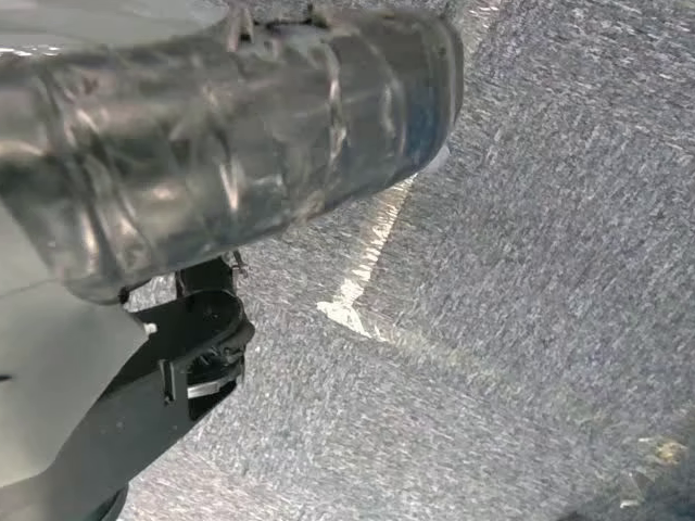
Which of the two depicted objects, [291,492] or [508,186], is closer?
[508,186]

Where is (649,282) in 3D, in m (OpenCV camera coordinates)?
(0.201, 0.015, 0.325)

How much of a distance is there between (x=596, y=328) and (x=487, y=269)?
3.48 inches

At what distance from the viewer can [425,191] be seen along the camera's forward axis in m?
0.329

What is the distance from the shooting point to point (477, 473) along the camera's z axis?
0.420 meters

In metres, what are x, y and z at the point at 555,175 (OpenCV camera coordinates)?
(0.132, -0.054, 0.309)

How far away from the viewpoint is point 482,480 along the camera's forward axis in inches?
16.60

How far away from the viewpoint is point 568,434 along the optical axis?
0.386 meters

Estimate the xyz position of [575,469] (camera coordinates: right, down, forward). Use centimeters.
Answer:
(18.8, 17.3, 39.9)

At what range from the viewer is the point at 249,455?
18.32 inches

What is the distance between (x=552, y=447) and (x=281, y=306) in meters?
0.250

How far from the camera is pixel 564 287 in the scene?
33.8cm

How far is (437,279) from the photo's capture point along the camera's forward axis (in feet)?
1.160

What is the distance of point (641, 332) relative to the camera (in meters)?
0.340

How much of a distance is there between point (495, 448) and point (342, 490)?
155 mm

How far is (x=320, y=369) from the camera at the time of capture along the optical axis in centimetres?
40.7

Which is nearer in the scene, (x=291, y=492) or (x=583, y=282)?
(x=583, y=282)

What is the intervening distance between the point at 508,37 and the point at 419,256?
150mm

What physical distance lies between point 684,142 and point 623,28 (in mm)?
76

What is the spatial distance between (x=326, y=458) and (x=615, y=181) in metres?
0.335
